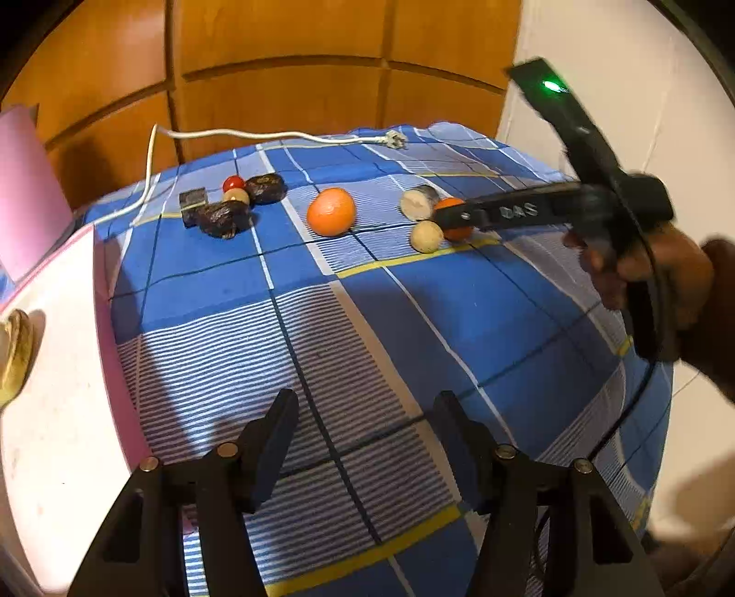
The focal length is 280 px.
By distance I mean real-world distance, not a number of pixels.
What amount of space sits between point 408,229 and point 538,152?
0.621m

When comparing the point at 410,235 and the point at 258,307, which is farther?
the point at 410,235

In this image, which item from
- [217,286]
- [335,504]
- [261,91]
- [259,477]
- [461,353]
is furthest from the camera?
[261,91]

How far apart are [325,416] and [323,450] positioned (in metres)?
0.016

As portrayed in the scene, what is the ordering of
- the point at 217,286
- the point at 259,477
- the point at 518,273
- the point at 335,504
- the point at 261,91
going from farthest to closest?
the point at 261,91 > the point at 518,273 > the point at 217,286 > the point at 335,504 > the point at 259,477

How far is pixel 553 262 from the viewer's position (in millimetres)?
228

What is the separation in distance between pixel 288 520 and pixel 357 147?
469 millimetres

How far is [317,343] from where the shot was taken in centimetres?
14.9

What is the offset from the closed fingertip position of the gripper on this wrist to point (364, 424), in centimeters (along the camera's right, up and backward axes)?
(0.0, -1.2, 1.0)

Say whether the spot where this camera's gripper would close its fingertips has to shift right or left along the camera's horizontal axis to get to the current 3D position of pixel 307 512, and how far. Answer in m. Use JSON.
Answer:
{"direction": "left", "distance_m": 0.023}

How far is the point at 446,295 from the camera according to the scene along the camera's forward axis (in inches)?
7.18

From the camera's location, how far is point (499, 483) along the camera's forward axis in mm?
63

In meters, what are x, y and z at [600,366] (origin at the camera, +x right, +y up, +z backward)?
(0.169, -0.033, -0.149)

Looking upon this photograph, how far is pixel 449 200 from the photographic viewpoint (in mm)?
219

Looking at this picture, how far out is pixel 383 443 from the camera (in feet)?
0.378

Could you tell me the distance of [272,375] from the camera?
13.3cm

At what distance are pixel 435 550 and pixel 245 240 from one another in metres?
0.239

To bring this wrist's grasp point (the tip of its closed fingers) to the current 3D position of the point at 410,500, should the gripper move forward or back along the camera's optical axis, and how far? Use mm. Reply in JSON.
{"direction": "back", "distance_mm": 31}

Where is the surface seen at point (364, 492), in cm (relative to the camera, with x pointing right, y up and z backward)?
(0.0, -7.0, -10.0)

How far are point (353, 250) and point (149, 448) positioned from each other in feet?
0.615

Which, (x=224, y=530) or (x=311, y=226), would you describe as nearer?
(x=224, y=530)

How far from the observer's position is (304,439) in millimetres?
114

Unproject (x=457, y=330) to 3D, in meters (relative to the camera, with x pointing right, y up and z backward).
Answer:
(0.055, -0.006, -0.163)

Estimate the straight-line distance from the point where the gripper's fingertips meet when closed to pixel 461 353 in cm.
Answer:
6.0

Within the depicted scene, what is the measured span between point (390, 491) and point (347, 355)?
0.071 meters

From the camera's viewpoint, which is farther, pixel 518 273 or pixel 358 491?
pixel 518 273

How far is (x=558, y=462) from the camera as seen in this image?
112 millimetres
